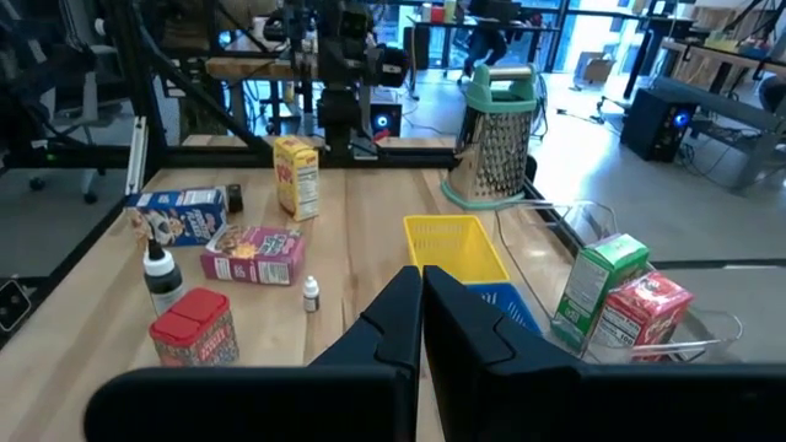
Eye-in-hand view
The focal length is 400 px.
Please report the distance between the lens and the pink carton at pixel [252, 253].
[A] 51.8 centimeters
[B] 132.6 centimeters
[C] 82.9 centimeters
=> A
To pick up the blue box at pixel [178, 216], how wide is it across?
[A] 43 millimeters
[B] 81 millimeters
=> B
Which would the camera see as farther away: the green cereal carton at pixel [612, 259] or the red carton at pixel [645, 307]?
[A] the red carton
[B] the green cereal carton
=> B
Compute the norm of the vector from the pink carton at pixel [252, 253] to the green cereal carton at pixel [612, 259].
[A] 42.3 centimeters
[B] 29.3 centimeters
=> A
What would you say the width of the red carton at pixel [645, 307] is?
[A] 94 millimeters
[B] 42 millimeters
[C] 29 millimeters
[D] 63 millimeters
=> D
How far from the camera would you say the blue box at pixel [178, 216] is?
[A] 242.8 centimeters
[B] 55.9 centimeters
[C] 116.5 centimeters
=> B
